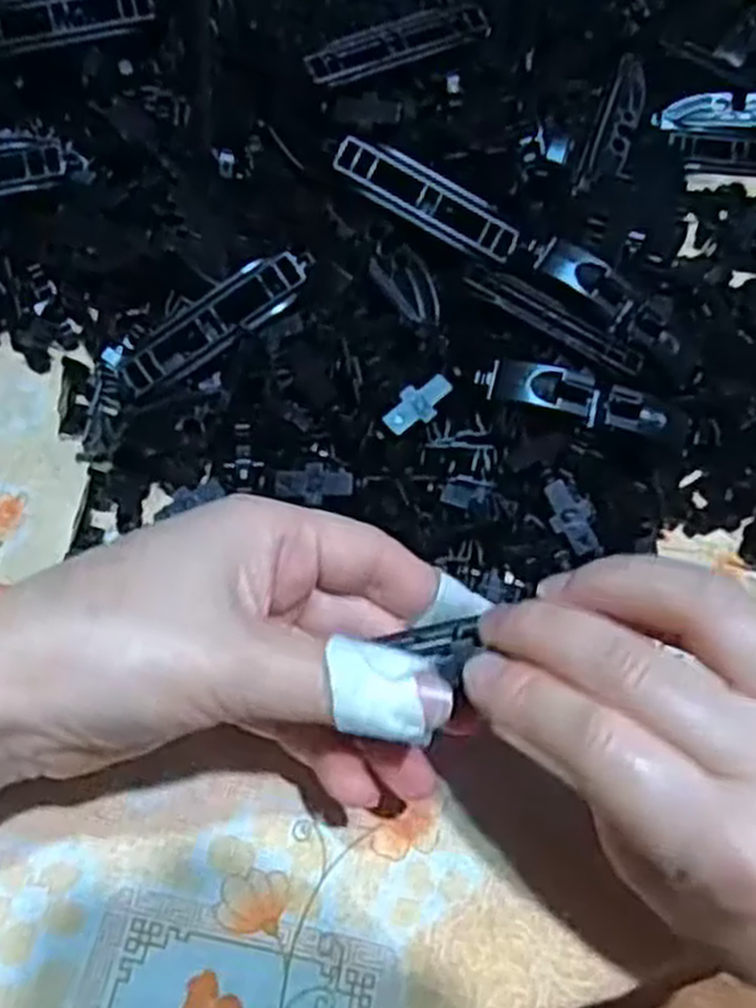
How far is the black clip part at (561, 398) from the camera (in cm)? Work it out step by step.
Edges: (483, 371), (670, 424)
Real size ≈ 6.8 cm
Apparent size = √((670 − 483)² + (424 − 371)²) = 194 px
Focal length ≈ 930 px
Distance from the camera = focal length × real size / apparent size = 930 × 6.8 / 194 = 32.6 cm
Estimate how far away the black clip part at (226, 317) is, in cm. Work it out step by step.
Edges: (119, 388), (310, 257)
Real size ≈ 8.3 cm
Apparent size = √((310 − 119)² + (388 − 257)²) = 232 px
Distance from the camera = focal length × real size / apparent size = 930 × 8.3 / 232 = 33.3 cm
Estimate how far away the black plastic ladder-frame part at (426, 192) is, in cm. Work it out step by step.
Edges: (336, 148), (515, 252)
Real size ≈ 7.7 cm
Apparent size = √((515 − 336)² + (252 − 148)²) = 207 px
Distance from the camera = focal length × real size / apparent size = 930 × 7.7 / 207 = 34.6 cm
